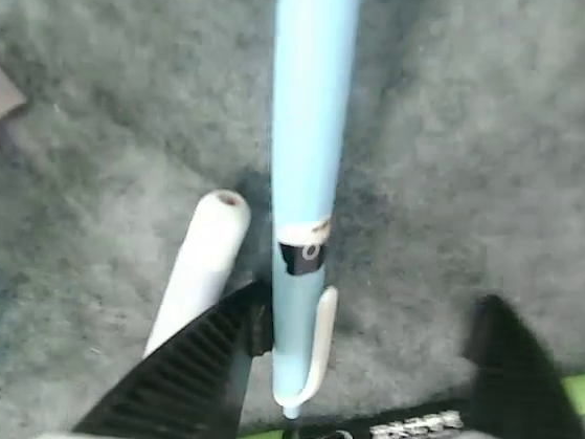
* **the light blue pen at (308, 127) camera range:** 7 cm
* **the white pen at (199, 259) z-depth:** 10 cm
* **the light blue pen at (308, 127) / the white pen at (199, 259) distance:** 4 cm
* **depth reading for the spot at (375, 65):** 9 cm
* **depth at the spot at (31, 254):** 12 cm
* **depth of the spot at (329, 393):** 13 cm
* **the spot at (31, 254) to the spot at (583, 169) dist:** 13 cm
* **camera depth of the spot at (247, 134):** 10 cm
